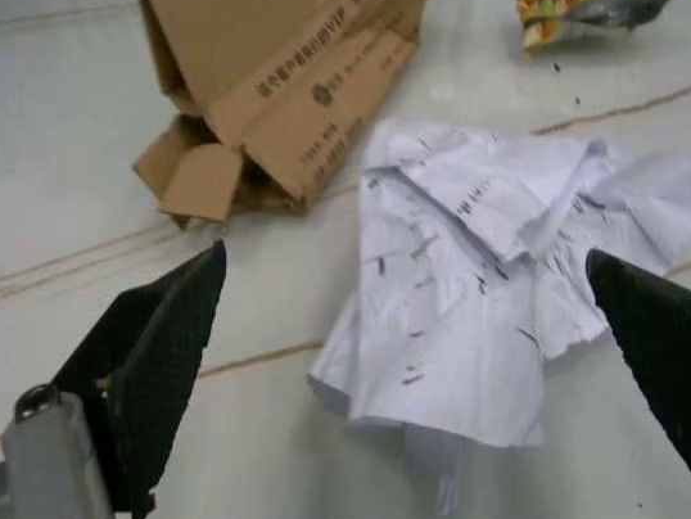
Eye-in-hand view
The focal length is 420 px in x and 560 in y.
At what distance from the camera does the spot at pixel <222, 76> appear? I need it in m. 0.220 m
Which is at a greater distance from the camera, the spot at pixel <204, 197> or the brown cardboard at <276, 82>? the brown cardboard at <276, 82>
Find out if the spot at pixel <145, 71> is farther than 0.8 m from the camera no
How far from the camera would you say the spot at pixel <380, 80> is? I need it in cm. 26.2 cm
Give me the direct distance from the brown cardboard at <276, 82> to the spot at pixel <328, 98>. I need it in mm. 31 mm
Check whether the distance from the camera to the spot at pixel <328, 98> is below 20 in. yes
